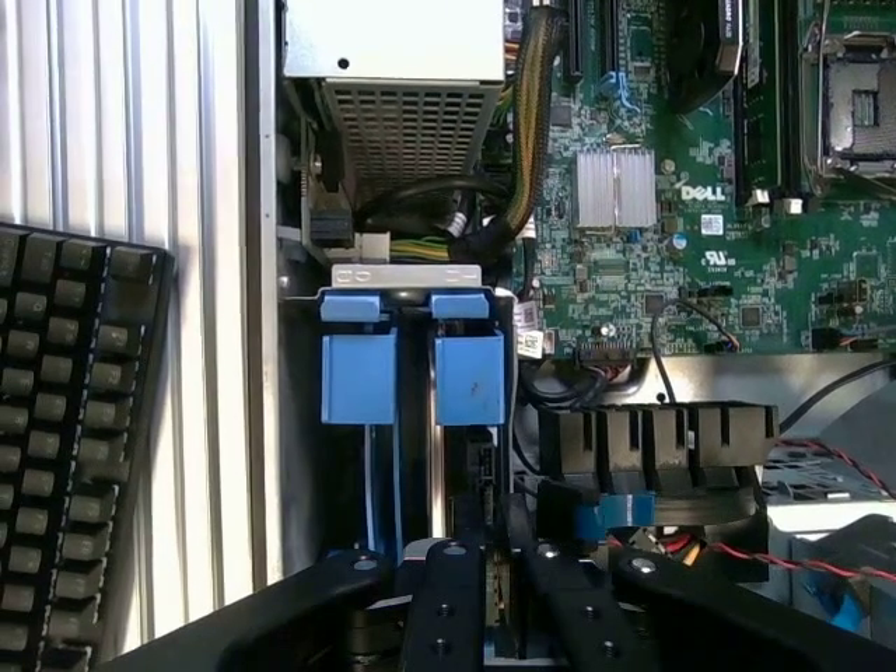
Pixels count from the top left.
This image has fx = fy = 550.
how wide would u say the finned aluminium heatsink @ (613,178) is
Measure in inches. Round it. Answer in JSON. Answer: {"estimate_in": 2}
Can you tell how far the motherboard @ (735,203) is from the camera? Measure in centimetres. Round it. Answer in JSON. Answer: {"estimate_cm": 32}
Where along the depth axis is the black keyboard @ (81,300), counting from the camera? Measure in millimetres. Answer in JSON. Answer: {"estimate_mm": 277}
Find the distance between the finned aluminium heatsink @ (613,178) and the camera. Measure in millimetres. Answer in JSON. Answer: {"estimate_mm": 302}
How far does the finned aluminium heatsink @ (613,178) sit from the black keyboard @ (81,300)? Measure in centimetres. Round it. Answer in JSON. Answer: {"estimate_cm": 29}
